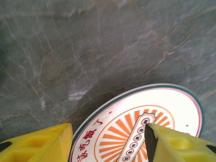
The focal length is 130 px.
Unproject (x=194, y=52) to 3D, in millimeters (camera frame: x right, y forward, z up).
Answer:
(98, 145, 32)

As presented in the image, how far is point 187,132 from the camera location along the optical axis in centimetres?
18.2

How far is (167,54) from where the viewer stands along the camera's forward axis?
0.137 meters

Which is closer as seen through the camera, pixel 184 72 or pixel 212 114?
pixel 184 72

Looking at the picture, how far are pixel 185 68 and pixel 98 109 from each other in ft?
0.364

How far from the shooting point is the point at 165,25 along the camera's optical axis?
123 millimetres

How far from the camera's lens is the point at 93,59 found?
0.387 ft

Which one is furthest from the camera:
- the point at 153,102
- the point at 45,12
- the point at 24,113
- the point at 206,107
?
the point at 206,107

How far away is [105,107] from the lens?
120 millimetres

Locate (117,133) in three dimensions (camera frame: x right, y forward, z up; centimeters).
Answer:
(1.2, 15.5, -6.1)

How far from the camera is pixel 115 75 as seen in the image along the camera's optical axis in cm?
13.1

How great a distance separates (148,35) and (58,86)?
0.095 m

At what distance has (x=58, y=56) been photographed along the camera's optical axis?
10.9cm

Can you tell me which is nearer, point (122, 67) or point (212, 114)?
point (122, 67)

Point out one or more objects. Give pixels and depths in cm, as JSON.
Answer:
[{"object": "orange plate", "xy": [141, 121], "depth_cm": 15.8}]

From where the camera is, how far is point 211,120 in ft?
0.685

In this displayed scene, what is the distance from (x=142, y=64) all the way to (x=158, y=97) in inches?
1.58

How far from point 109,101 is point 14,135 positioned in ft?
0.326
